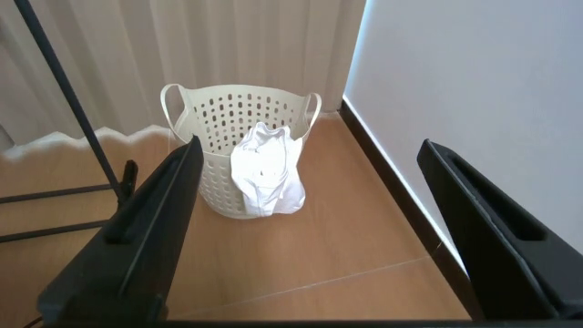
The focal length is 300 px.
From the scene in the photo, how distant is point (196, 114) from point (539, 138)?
3.122 ft

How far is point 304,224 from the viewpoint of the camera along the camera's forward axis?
3.460 ft

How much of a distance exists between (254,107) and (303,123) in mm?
238

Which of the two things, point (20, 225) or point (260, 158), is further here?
point (20, 225)

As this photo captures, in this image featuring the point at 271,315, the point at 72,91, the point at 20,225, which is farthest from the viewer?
the point at 20,225

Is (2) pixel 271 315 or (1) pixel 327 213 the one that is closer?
(2) pixel 271 315

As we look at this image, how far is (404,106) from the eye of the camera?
1.06 metres

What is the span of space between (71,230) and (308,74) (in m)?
1.06

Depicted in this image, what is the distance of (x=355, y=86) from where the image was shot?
4.468 feet

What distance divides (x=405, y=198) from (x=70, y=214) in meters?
1.19

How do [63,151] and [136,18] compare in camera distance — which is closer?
[136,18]

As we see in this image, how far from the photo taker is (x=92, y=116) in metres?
1.22

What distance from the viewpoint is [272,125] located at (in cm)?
113.0

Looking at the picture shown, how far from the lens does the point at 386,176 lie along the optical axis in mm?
1206

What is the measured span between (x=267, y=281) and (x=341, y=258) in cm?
25.2

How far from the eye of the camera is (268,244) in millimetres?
989

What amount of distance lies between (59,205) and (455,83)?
4.401 feet

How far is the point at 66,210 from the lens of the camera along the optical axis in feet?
3.33

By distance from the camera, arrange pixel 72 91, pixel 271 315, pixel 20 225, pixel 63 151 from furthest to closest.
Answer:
pixel 63 151, pixel 20 225, pixel 271 315, pixel 72 91

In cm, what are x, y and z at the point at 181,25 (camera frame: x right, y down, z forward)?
(-39.6, -50.9, 106.6)

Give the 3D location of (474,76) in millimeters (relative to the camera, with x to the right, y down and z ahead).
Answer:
(482, -234, 778)

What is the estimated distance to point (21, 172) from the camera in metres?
1.11

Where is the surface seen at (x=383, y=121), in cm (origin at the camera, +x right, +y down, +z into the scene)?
(37.3, -17.7, 119.6)
